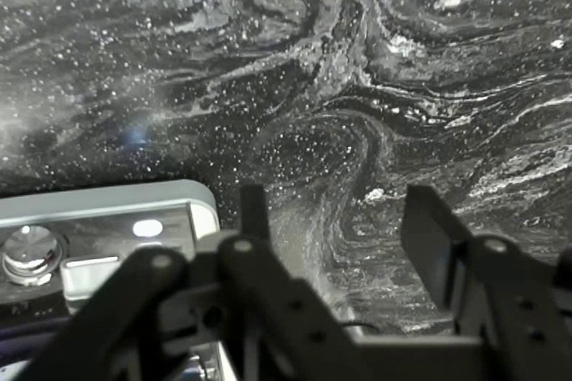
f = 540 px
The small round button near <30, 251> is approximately 3 cm in width.
